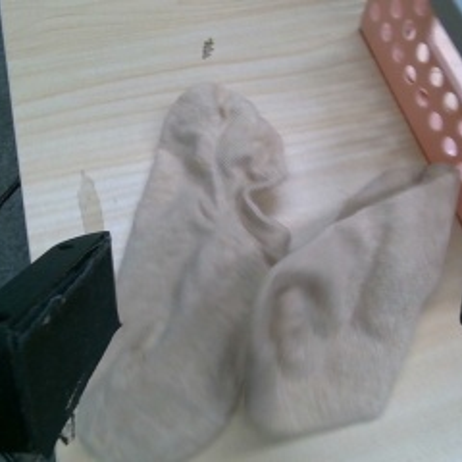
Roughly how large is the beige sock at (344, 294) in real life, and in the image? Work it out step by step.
Actual size ≈ 14.0 cm
Edges: (287, 433), (395, 172)
Apparent size = √((395 - 287)² + (433 - 172)²) = 282 px
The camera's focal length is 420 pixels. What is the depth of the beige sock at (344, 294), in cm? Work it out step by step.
Depth = focal length · actual size / apparent size = 420 · 14.0 / 282 = 20.9 cm
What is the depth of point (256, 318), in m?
0.191
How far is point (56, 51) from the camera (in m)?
0.235
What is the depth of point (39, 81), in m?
0.227
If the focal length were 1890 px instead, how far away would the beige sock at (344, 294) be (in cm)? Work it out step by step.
Depth = focal length · actual size / apparent size = 1890 · 14.0 / 282 = 93.8 cm
